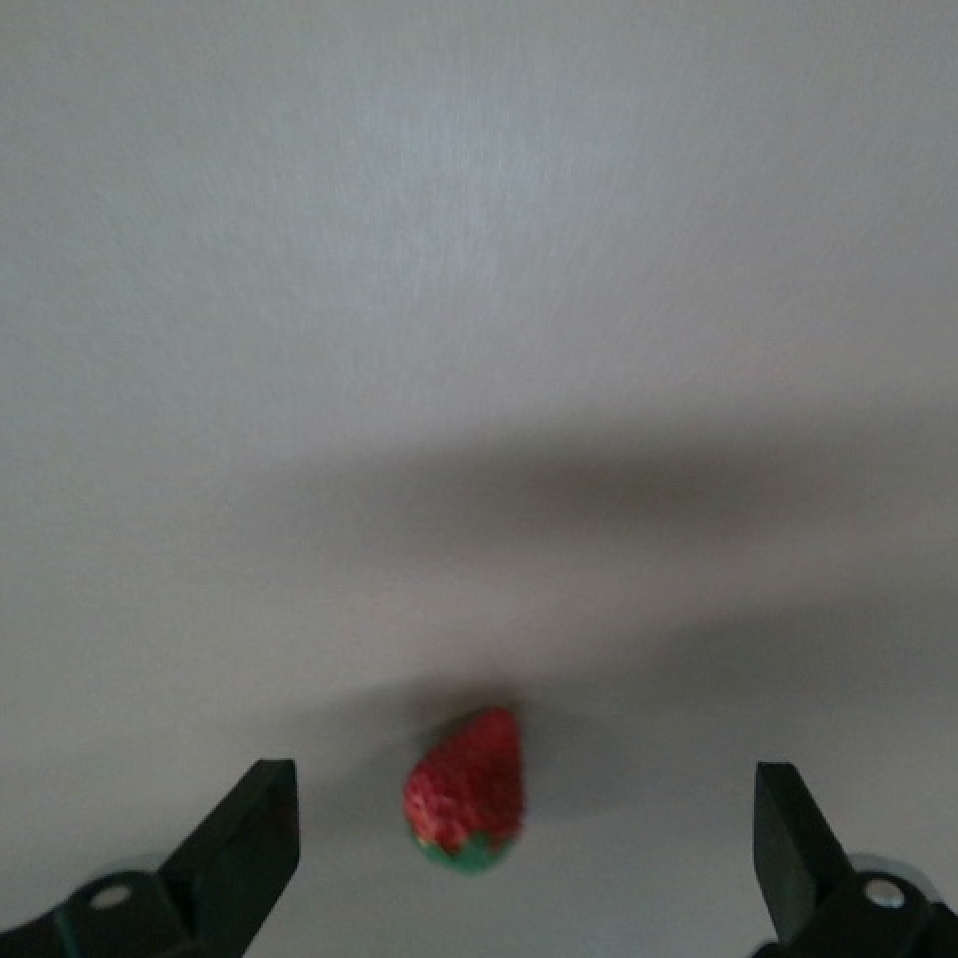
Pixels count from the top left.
Operator: distance from camera to the strawberry in inches?
Robot: approx. 7.1 inches
Operator: Is the strawberry found on the right side of the jaws from the camera's view? Return a boolean.
Robot: false
Operator: Which way, up or down in its own camera frame, should the end effector shift to point directly at the strawberry?
Robot: down
